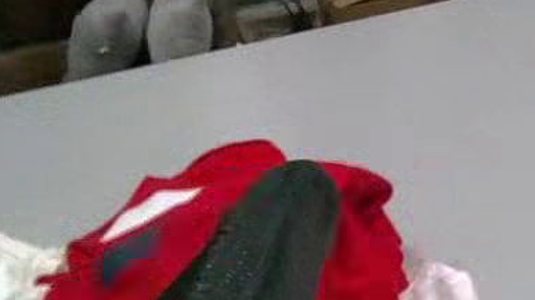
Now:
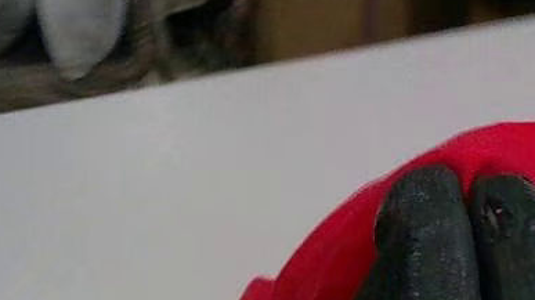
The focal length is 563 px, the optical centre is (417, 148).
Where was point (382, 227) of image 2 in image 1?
on the gripper
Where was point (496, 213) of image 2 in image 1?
on the gripper
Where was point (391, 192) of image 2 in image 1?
on the gripper
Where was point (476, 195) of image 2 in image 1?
on the gripper
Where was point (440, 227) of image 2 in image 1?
on the gripper
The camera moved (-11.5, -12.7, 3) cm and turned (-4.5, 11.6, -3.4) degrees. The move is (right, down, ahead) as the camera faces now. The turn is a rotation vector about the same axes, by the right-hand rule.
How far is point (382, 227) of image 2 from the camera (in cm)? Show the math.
Match in image 1: it moves with the camera, so can't triangulate
Depth ≈ 7.7 cm
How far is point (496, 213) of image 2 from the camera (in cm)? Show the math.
Match in image 1: it moves with the camera, so can't triangulate
Depth ≈ 7.6 cm
